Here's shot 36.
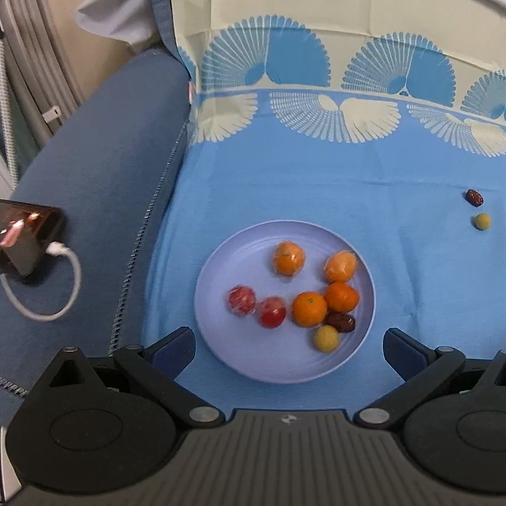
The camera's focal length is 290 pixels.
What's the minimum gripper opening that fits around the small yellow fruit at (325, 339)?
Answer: That'd be about 3 cm.
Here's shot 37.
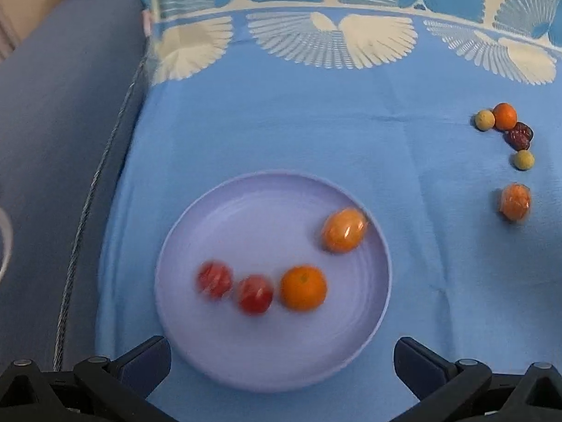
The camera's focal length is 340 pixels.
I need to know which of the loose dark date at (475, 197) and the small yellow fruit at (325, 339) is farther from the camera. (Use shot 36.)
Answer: Looks like the loose dark date.
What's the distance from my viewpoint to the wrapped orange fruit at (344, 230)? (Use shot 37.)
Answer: Approximately 29 cm.
